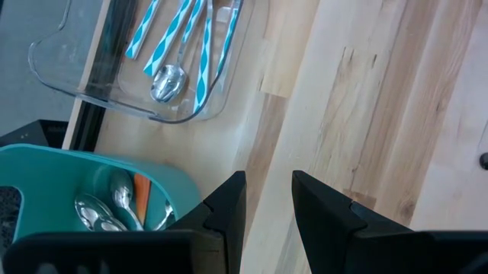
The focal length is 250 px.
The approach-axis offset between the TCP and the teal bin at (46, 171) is 13.1 cm.
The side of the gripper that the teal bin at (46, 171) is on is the left.
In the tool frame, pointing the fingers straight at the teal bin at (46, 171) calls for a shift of 22.0 cm left and 6.3 cm down.
